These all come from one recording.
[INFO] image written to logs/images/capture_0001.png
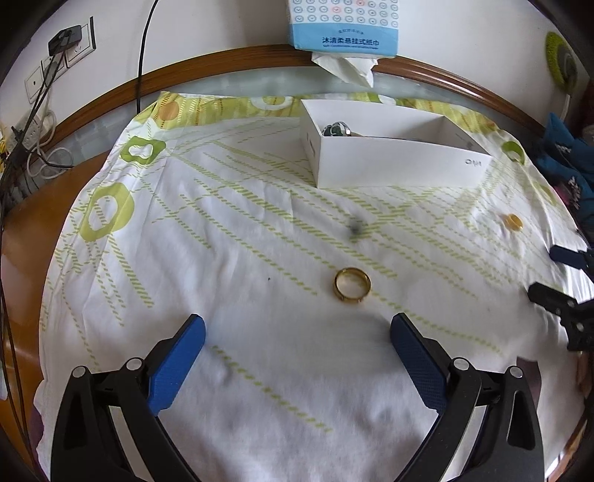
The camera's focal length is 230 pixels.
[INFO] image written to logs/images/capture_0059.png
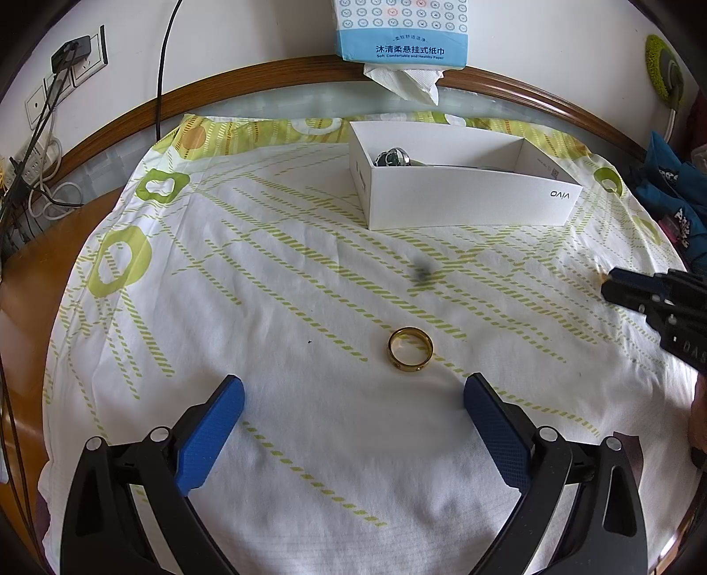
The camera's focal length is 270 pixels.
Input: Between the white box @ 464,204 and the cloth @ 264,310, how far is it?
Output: roughly 139 mm
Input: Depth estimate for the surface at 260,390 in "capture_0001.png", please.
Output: Somewhere near 90 mm.
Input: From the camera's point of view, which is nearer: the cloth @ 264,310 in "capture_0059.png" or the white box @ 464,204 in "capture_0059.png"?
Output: The cloth is the nearer one.
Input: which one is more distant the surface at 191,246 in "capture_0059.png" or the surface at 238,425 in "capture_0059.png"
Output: That's the surface at 191,246 in "capture_0059.png".
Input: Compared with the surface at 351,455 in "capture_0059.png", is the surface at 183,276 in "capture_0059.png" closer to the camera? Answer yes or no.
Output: no
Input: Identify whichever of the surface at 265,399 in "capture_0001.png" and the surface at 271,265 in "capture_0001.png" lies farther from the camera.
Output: Farther: the surface at 271,265 in "capture_0001.png"
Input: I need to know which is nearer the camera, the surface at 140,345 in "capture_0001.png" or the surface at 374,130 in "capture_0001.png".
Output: That would be the surface at 140,345 in "capture_0001.png".
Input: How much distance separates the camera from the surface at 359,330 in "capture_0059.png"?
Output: 130 mm.
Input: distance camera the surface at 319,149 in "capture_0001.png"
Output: Its depth is about 147 mm.
